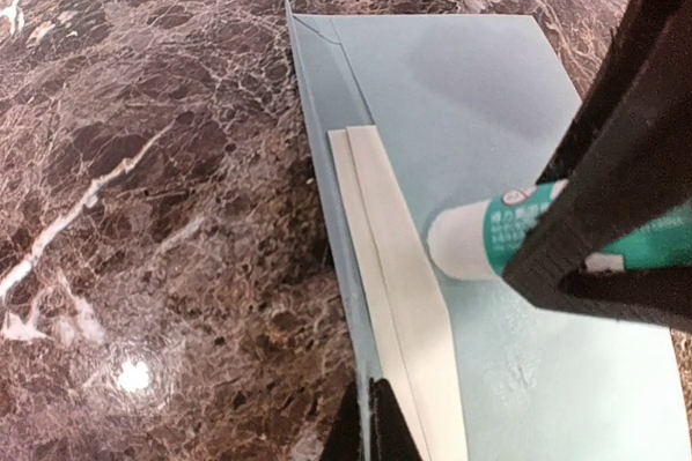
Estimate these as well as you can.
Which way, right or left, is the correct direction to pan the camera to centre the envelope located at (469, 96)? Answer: right
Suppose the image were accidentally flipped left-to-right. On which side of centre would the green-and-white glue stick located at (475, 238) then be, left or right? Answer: left
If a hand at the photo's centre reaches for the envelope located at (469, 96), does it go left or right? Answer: right
